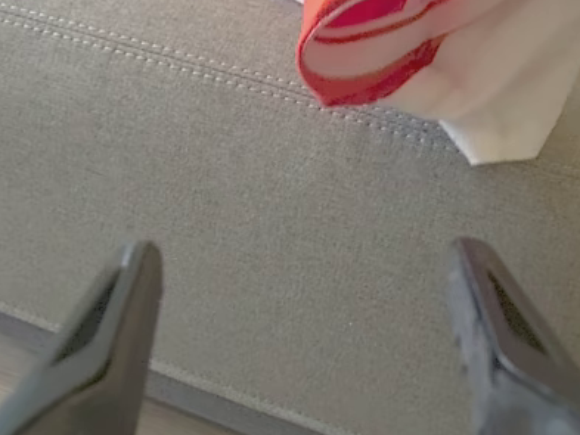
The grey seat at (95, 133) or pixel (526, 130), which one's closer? Pixel (526, 130) is closest.
